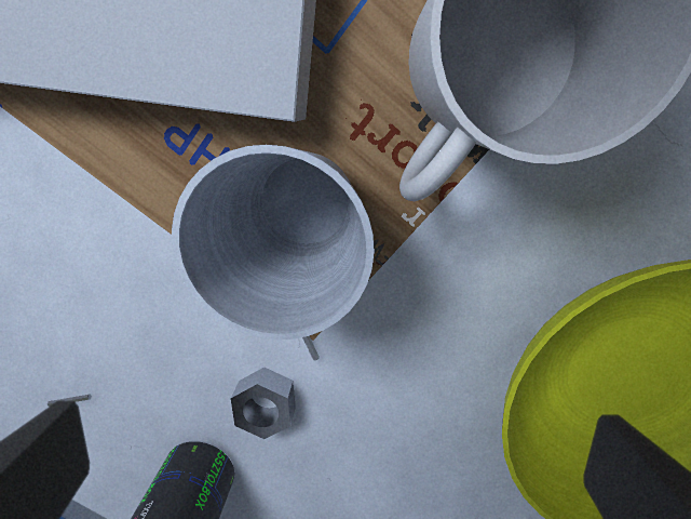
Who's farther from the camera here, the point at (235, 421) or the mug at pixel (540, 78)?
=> The point at (235, 421).
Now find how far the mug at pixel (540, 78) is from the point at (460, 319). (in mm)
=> 148 mm.
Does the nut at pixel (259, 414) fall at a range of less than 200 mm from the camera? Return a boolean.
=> False
